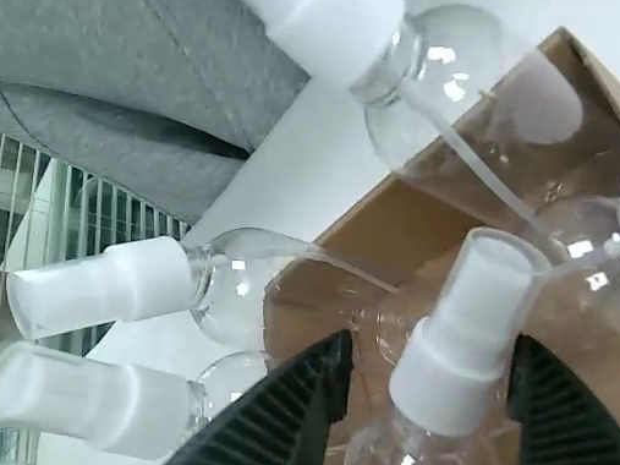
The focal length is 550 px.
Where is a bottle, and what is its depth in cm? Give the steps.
Position in the image: (135, 411)
Endpoints: (123, 454), (127, 365)
Span in the image = √((127 - 123)² + (454 - 365)²) = 89 px
Actual span ≈ 2.4 cm
Depth = focal length · actual span / span in the image = 550 · 2.4 / 89 = 14.8 cm
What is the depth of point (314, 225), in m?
0.334
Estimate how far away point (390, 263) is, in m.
0.249
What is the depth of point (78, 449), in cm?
53.5
